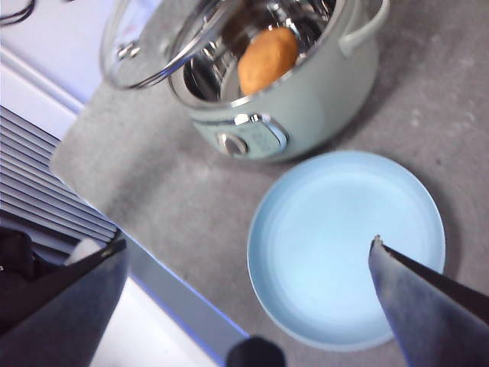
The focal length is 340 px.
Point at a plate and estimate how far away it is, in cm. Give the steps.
Position in the image: (348, 245)
Edge pixels: (281, 329), (403, 167)
Span in the image = sqrt((403 - 281)**2 + (329 - 167)**2) = 203 px
Physical span ~ 20.1 cm
Distance = focal length * physical span / span in the image = 340 * 20.1 / 203 = 33.7 cm
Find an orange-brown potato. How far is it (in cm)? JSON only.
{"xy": [267, 60], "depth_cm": 40.6}
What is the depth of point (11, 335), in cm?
7.2
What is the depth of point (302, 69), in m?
0.326
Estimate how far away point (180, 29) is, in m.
0.463
